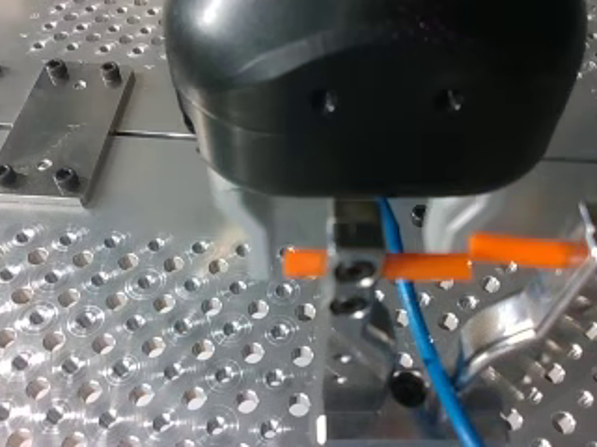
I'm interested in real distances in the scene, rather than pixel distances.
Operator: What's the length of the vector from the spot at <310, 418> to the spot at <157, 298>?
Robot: About 8.3 centimeters.
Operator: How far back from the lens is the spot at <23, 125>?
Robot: About 30.0 centimeters.
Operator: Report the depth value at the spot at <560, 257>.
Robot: About 6.2 centimeters.
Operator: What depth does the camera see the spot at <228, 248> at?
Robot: About 25.9 centimeters.
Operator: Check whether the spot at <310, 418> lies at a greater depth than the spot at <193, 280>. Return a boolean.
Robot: False
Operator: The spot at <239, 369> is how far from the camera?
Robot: About 22.4 centimeters.
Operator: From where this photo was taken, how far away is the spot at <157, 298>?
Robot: About 24.3 centimeters.
